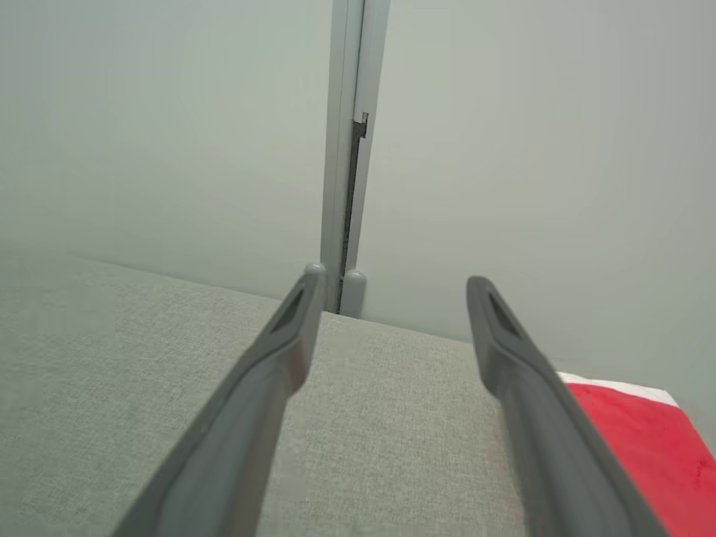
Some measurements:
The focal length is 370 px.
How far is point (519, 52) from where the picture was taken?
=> 0.404 m
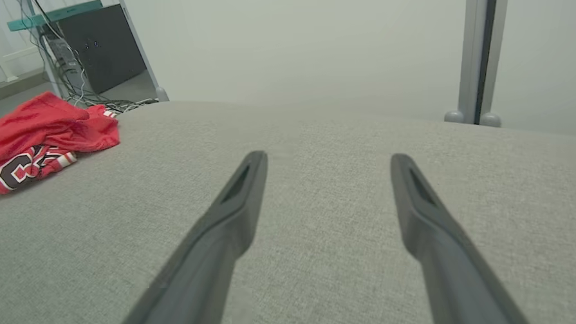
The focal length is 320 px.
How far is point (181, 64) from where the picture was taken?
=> 1.011 m
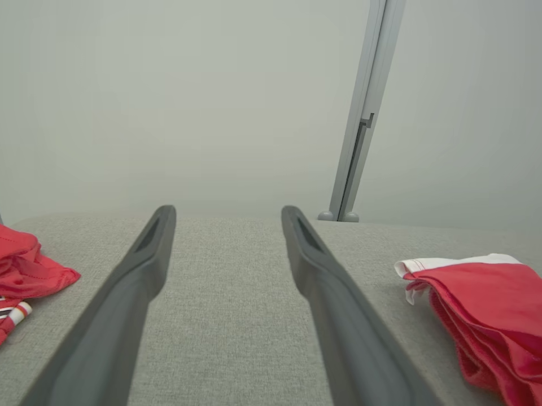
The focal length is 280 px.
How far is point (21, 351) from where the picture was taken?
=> 0.197 m
